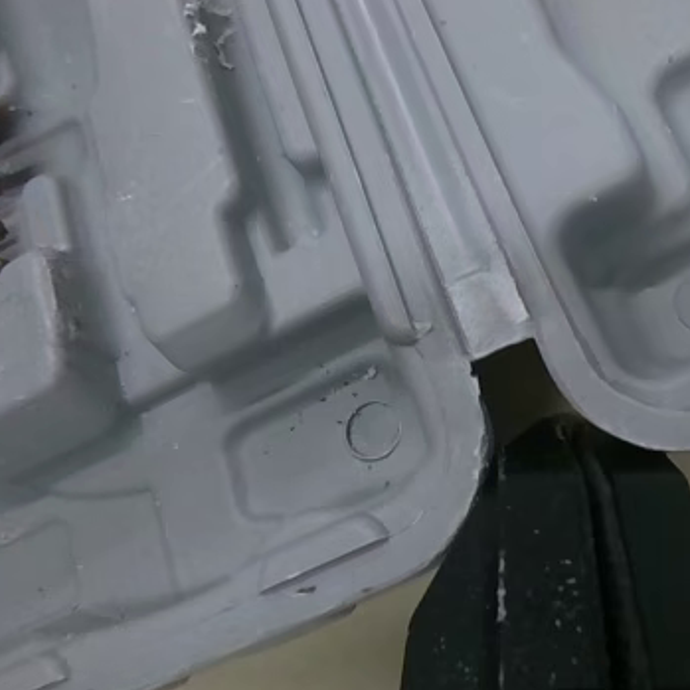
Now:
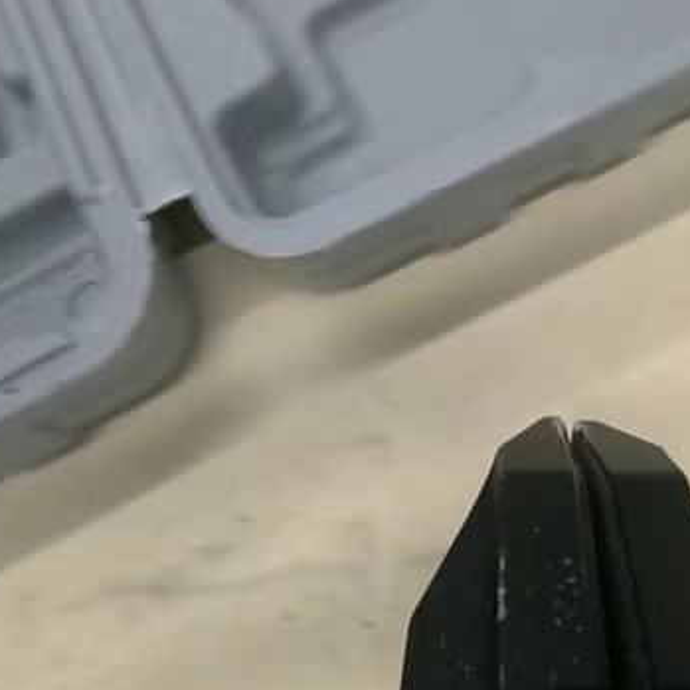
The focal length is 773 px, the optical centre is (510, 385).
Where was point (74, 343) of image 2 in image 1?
[386, 536]
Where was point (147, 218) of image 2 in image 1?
[476, 368]
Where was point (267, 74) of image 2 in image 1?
[626, 170]
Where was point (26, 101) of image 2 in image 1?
[311, 179]
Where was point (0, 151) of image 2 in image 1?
[281, 241]
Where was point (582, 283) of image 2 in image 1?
out of view
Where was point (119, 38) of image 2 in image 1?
[434, 113]
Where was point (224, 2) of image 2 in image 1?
[566, 66]
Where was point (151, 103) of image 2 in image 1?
[476, 206]
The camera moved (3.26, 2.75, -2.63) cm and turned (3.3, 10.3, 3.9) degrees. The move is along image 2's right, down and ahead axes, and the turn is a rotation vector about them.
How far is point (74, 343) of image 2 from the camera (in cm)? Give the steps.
Match in image 1: (386, 536)
Lens distortion: small
With the camera's turn undone = (386, 536) rotated by (-3.3, -10.3, -3.9) degrees = (248, 605)
Shift in y = 605 - 343 = 262 px
Pixels from centre = 605 - 385 = 220 px
Depth = (focal length * move down - pixels from centre * move ahead) / shift = (773 * 2.75 - 220 * (-2.63)) / 262 = (2125.75 - (-578.6)) / 262 = 2704.35 / 262 = 10.3 cm
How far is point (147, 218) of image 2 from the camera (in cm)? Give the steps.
Match in image 1: (476, 368)
Lens distortion: small
With the camera's turn undone = (476, 368) rotated by (-3.3, -10.3, -3.9) degrees = (335, 420)
Shift in y = 420 - 218 = 202 px
Pixels from centre = 420 - 385 = 35 px
Depth = (focal length * move down - pixels from centre * move ahead) / shift = (773 * 2.75 - 35 * (-2.63)) / 202 = (2125.75 - (-92.05)) / 202 = 2217.8 / 202 = 11.0 cm
